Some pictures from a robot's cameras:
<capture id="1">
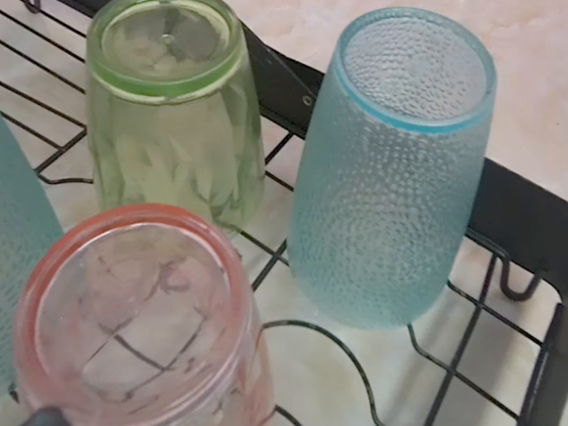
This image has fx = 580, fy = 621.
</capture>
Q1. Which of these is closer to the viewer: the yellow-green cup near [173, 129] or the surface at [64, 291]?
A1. the surface at [64, 291]

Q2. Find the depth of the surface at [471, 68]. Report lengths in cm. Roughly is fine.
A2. approximately 19 centimetres

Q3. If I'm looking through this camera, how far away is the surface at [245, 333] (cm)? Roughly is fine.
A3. approximately 17 centimetres

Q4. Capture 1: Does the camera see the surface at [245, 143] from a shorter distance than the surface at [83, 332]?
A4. no

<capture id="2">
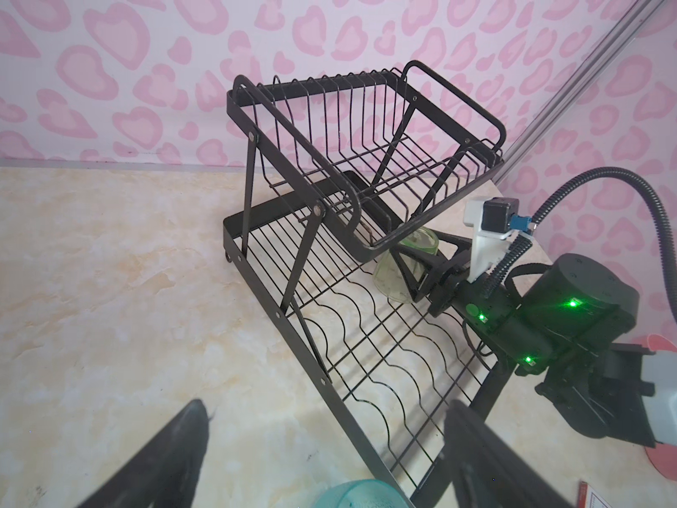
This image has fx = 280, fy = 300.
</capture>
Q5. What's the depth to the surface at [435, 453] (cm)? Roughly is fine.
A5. approximately 39 centimetres

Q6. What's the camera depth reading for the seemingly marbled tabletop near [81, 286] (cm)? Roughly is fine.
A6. approximately 36 centimetres

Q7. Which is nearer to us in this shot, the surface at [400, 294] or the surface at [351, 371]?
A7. the surface at [351, 371]

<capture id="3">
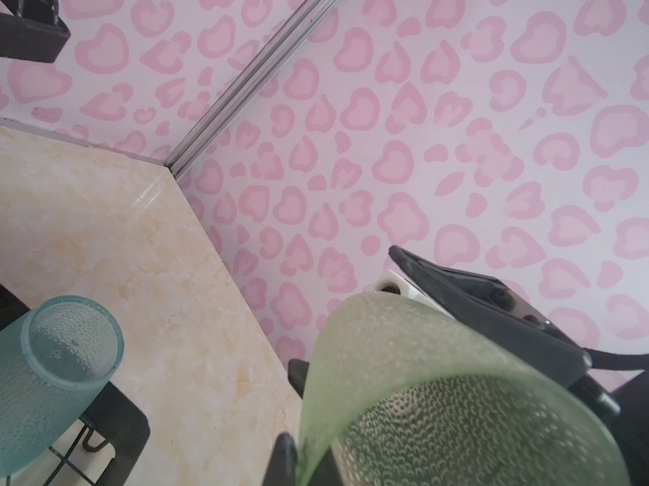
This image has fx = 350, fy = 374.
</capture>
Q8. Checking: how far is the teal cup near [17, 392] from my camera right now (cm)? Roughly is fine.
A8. approximately 17 centimetres

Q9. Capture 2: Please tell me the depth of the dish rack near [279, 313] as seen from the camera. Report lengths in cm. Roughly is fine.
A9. approximately 38 centimetres

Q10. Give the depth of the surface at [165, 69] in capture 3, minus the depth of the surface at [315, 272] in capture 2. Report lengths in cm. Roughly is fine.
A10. 7 centimetres

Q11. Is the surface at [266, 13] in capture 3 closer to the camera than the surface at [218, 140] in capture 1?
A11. no

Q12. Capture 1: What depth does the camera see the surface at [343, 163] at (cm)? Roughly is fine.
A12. approximately 20 centimetres

